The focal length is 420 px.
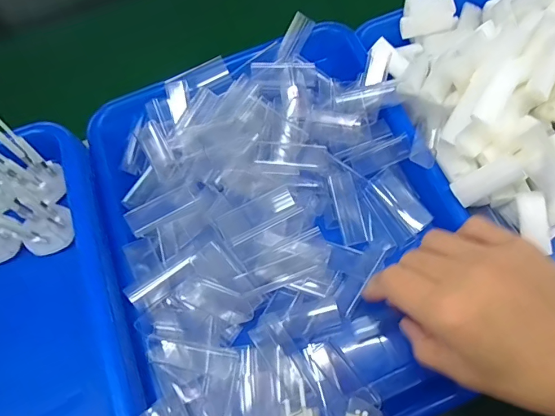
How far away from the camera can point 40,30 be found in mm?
1180

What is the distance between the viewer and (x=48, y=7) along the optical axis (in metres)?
1.244

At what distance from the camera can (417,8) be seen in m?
0.371

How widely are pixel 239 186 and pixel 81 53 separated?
1057 millimetres

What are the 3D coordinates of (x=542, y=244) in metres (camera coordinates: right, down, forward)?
(0.185, 0.025, 0.271)

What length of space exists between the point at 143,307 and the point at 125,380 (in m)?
0.051

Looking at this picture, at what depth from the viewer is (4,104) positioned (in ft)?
3.804

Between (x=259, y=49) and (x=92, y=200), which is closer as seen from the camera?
(x=92, y=200)

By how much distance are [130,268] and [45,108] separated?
3.465ft

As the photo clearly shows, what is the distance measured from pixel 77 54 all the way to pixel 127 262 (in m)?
1.060

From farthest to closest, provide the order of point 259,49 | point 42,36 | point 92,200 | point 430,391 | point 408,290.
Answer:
point 42,36 > point 259,49 > point 92,200 > point 430,391 > point 408,290

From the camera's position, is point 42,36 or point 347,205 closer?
point 347,205

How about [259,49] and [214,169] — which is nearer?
[214,169]

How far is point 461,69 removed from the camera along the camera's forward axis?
0.310 m

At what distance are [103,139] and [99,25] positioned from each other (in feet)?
3.173

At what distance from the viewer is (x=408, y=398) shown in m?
0.263

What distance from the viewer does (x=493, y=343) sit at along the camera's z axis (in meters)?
0.191

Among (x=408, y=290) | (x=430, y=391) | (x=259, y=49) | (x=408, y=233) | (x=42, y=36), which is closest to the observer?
(x=408, y=290)

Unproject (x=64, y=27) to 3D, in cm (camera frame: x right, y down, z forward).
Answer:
(-53.2, -45.7, 118.8)

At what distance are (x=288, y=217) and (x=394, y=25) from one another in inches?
8.26

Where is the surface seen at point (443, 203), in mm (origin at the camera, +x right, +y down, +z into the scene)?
(123, -3, 299)

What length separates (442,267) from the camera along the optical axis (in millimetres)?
227

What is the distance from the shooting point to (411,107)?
351 millimetres
